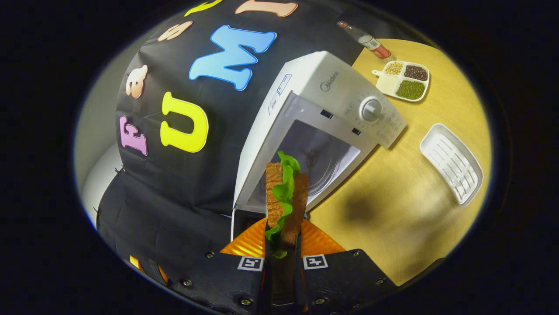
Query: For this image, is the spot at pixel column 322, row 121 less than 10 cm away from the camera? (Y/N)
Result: N.
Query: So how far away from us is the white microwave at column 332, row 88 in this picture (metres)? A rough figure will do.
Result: 0.15 m, roughly.
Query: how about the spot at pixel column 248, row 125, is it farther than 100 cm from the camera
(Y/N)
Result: N.
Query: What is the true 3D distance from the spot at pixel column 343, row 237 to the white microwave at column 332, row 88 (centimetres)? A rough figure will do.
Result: Just about 38 cm.
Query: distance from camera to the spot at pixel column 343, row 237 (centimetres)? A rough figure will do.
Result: 28 cm.
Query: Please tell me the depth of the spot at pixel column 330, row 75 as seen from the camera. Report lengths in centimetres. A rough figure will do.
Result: 13 cm.
